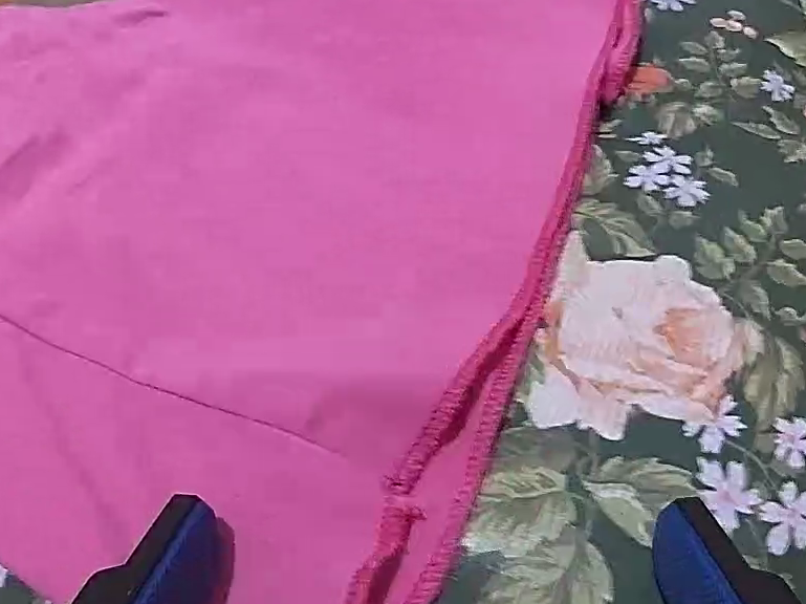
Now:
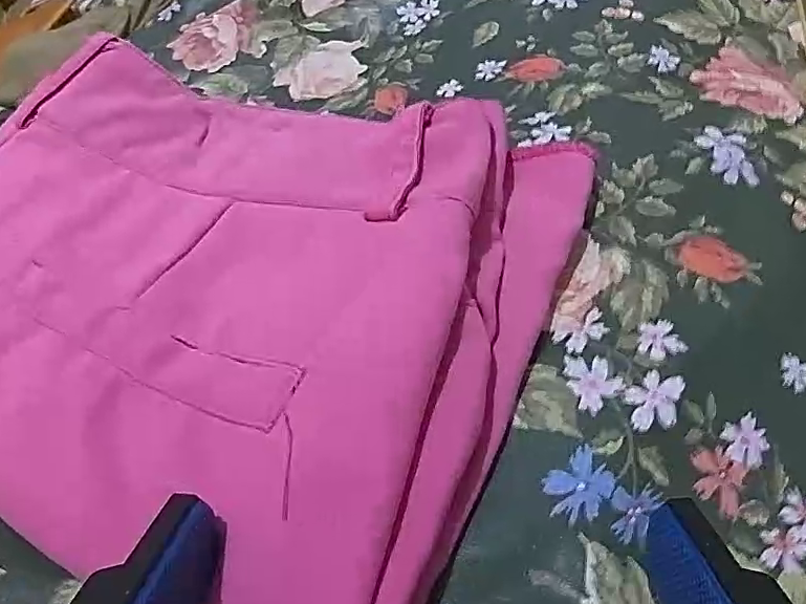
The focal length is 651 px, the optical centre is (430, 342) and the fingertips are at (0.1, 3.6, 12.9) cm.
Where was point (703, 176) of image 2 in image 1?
out of view
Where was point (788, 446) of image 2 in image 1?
out of view
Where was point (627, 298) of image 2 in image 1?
[761, 385]
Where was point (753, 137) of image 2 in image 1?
out of view
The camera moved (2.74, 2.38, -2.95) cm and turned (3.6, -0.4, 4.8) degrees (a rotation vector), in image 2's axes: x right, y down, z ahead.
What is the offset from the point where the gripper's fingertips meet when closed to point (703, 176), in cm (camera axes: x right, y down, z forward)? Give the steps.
Same point in image 1: out of view, so can't triangulate
Estimated depth ≈ 19.0 cm
Right of the camera ≈ 8.7 cm
Down from the camera ≈ -5.3 cm
Offset = (right, down, depth) − fingertips = (8.7, -5.3, 19.0) − (0.1, 3.6, 12.9) = (8.6, -8.9, 6.1) cm
If I closed now, would that point be between the fingertips? no
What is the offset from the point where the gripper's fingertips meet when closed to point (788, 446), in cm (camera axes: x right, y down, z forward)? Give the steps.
Same point in image 1: out of view, so can't triangulate
Estimated depth ≈ 13.8 cm
Right of the camera ≈ 8.6 cm
Down from the camera ≈ 2.5 cm
Offset = (right, down, depth) − fingertips = (8.6, 2.5, 13.8) − (0.1, 3.6, 12.9) = (8.5, -1.1, 0.9) cm
If I closed now, would that point be between the fingertips? no
